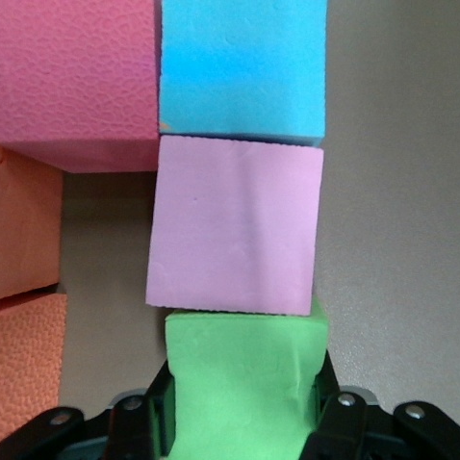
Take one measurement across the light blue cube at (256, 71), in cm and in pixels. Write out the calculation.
Actual size ≈ 5.9 cm
Opposite edges: (162, 71), (323, 72)
Size in the image = √((323 - 162)² + (72 - 71)²) = 161 px
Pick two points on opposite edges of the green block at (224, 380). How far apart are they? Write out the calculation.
Actual size ≈ 4.9 cm
Opposite edges: (175, 382), (313, 379)
Size in the image = √((313 - 175)² + (382 - 379)²) = 138 px
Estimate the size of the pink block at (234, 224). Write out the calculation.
Actual size ≈ 6.0 cm
Opposite edges: (227, 310), (241, 142)
Size in the image = √((241 - 227)² + (310 - 142)²) = 169 px
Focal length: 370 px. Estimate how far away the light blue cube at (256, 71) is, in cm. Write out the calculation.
Distance from the camera = focal length · actual size / size in the image = 370 · 5.9 / 161 = 13.6 cm
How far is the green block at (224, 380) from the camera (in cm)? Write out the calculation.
Distance from the camera = focal length · actual size / size in the image = 370 · 4.9 / 138 = 13.1 cm
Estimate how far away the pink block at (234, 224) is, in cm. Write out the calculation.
Distance from the camera = focal length · actual size / size in the image = 370 · 6.0 / 169 = 13.1 cm
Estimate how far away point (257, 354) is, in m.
0.131
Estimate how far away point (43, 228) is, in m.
0.172
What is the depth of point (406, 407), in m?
0.112
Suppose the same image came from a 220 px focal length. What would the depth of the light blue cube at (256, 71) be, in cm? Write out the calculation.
Distance from the camera = focal length · actual size / size in the image = 220 · 5.9 / 161 = 8.1 cm
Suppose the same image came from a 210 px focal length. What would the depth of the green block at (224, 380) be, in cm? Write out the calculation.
Distance from the camera = focal length · actual size / size in the image = 210 · 4.9 / 138 = 7.5 cm
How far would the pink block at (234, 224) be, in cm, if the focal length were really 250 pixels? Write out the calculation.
Distance from the camera = focal length · actual size / size in the image = 250 · 6.0 / 169 = 8.9 cm
